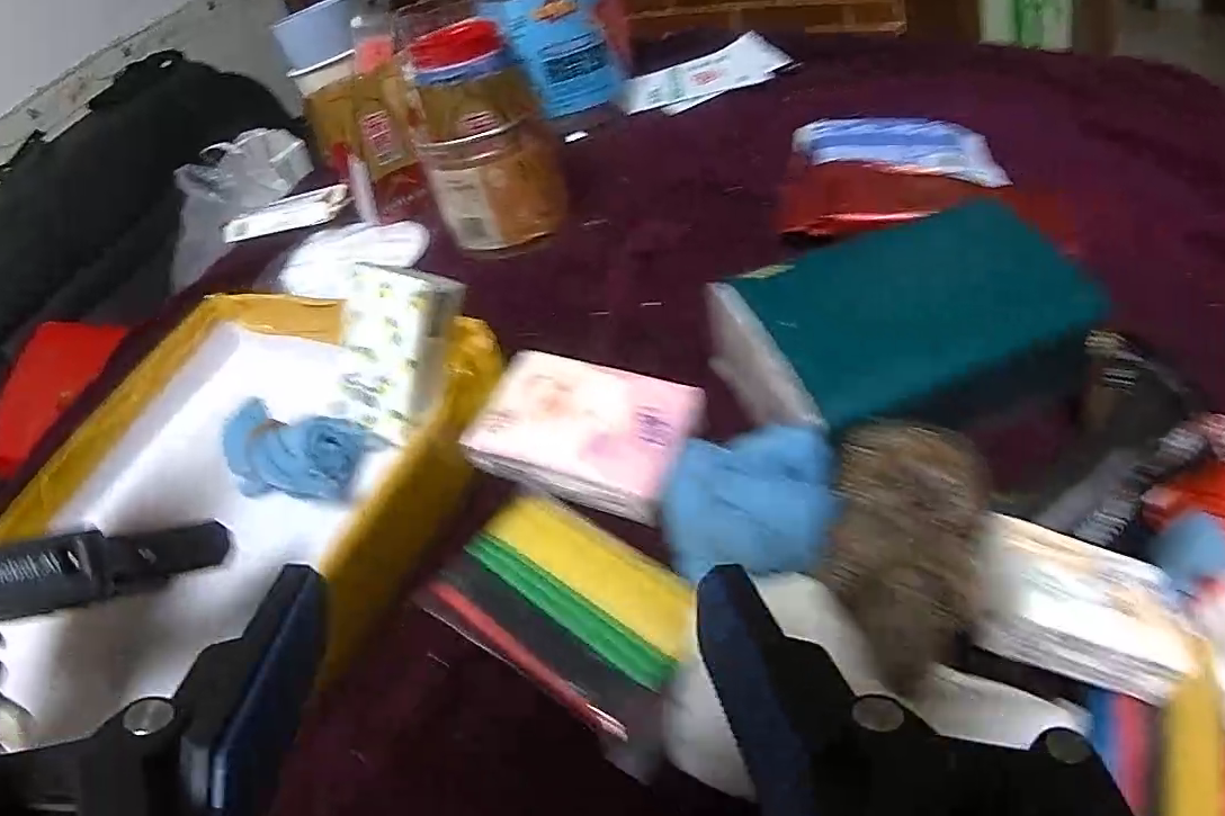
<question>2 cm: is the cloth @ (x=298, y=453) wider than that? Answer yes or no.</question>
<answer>yes</answer>
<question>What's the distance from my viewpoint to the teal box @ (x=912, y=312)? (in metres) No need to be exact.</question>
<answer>I'd estimate 0.21 m.</answer>
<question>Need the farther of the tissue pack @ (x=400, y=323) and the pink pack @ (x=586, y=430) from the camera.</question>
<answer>The tissue pack, by depth.</answer>
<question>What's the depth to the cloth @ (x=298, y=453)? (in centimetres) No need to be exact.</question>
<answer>Depth: 30 cm.</answer>
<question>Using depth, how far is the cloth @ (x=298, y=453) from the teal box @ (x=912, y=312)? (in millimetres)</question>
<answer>Straight line: 256 mm.</answer>
